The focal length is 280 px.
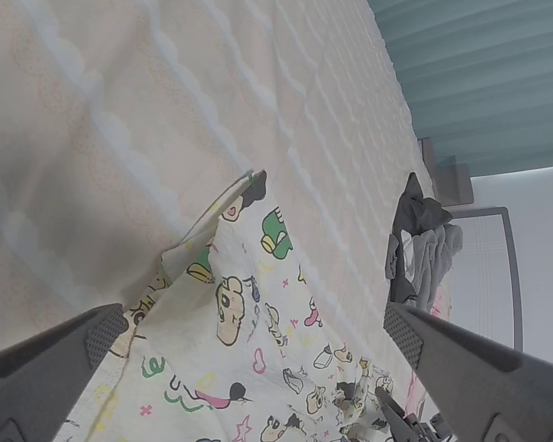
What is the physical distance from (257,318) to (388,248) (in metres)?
0.479

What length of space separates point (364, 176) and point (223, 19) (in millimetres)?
382

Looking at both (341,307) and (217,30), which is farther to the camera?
(341,307)

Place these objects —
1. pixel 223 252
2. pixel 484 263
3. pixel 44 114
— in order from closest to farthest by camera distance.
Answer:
pixel 44 114 < pixel 223 252 < pixel 484 263

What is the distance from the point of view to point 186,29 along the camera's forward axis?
18.0 cm

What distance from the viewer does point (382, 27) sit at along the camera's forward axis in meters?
1.114

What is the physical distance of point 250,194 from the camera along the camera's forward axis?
0.215 metres

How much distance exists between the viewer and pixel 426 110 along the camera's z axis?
143.3 centimetres

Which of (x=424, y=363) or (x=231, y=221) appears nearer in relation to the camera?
(x=424, y=363)

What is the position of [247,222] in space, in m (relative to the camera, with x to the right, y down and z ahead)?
(-0.022, 0.001, 0.216)

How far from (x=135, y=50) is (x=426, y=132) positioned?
5.977 feet

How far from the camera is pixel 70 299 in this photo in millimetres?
121

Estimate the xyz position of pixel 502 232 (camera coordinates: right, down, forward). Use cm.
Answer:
(129.0, 11.4, 135.9)

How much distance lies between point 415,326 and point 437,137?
191.9 centimetres

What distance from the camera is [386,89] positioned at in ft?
2.601

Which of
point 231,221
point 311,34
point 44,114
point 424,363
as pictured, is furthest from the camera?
point 311,34

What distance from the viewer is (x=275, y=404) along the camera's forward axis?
8.60 inches

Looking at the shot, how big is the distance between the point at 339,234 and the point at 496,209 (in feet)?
5.413

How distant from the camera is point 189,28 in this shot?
0.599ft

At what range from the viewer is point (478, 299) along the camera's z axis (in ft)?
4.032

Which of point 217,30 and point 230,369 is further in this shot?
point 217,30

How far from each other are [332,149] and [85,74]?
332mm

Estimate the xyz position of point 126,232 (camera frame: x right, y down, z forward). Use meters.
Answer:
(-0.087, 0.009, 0.149)
